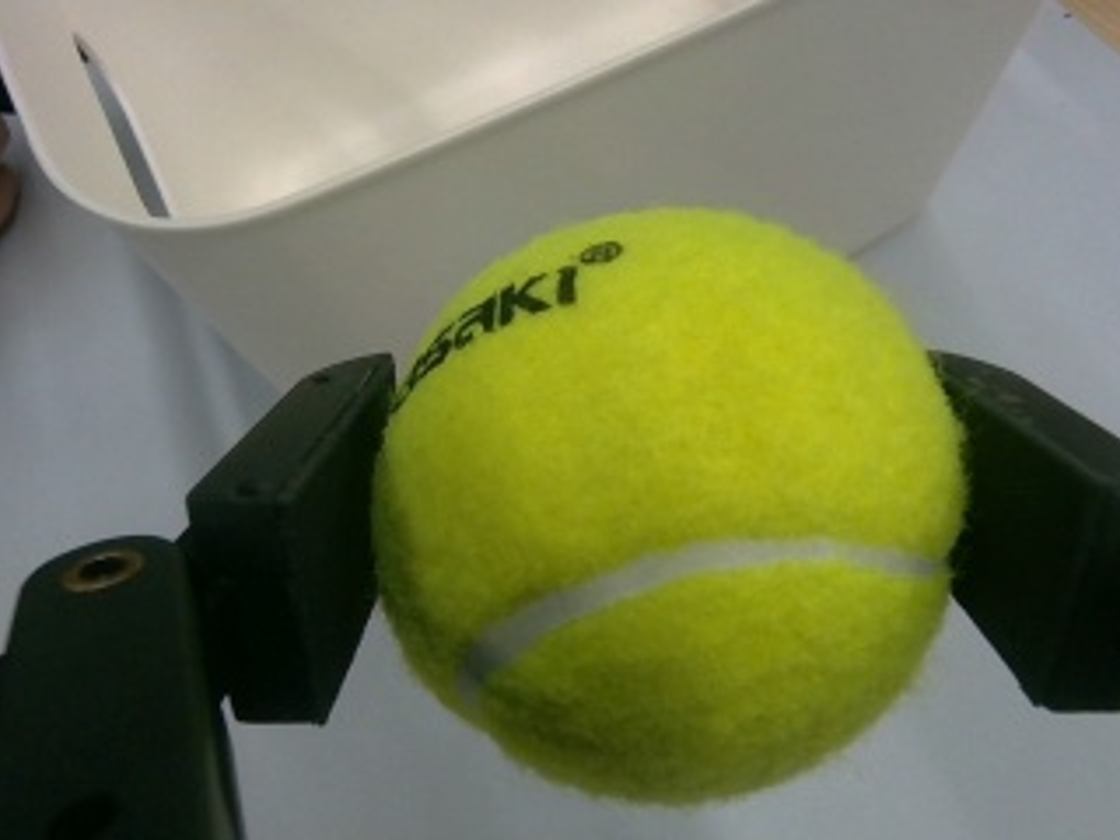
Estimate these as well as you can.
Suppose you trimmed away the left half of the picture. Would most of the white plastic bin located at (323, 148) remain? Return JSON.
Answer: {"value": "no"}
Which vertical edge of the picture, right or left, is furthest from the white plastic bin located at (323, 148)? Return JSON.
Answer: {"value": "right"}
